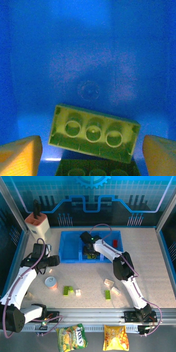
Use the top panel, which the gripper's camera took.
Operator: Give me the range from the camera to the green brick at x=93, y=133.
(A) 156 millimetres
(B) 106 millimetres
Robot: (B) 106 millimetres
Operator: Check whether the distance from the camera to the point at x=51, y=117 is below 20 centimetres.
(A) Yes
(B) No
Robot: (A) Yes
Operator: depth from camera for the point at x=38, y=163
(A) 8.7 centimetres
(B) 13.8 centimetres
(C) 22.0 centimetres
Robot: (A) 8.7 centimetres
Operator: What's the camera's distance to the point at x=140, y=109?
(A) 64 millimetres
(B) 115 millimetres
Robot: (B) 115 millimetres
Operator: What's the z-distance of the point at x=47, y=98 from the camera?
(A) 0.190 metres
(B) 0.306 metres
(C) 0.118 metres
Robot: (C) 0.118 metres
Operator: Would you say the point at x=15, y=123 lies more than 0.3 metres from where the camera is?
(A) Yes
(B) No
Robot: (B) No
